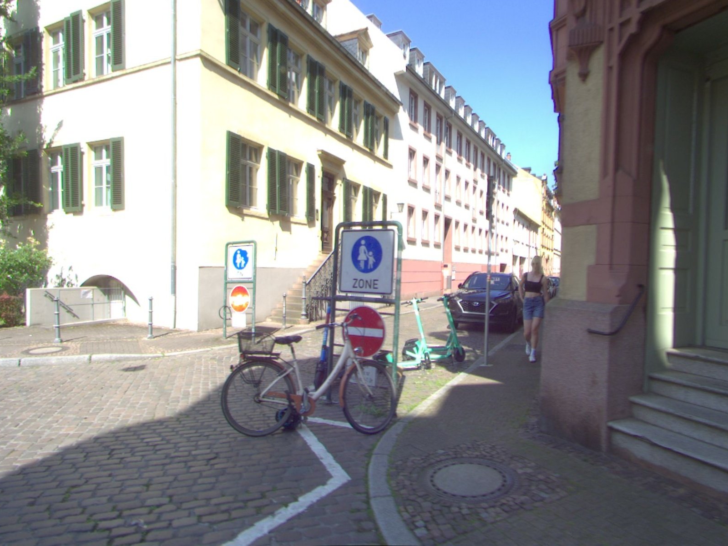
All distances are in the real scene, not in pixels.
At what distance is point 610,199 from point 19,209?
17.3 meters

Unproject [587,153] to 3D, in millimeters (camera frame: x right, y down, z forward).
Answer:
(1898, -976, 3810)

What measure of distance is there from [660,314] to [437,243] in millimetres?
23527

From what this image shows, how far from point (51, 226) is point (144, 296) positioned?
4457 mm

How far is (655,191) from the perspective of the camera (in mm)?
3590

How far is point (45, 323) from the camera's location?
11663mm

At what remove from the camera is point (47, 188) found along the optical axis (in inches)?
534

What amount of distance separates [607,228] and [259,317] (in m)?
10.5

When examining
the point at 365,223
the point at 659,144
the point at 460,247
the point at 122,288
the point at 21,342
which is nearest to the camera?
the point at 659,144

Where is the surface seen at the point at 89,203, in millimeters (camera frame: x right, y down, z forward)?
(-7747, -1886, 12658)

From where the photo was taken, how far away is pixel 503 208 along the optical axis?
140 feet

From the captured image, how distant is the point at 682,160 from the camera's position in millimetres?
3702

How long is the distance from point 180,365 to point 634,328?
6.86 m

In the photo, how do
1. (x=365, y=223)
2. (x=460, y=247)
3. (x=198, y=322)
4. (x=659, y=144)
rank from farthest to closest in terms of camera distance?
(x=460, y=247)
(x=365, y=223)
(x=198, y=322)
(x=659, y=144)

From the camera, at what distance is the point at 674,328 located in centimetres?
368

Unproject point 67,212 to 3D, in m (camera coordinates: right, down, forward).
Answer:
(-8.63, -1.70, 13.05)

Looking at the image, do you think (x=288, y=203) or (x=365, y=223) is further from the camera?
(x=365, y=223)

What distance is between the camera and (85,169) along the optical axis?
12.7 meters

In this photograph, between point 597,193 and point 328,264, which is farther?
point 328,264

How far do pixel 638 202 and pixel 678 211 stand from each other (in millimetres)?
508

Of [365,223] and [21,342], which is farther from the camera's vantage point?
[365,223]

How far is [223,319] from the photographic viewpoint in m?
11.5

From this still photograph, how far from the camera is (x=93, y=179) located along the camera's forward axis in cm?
1271
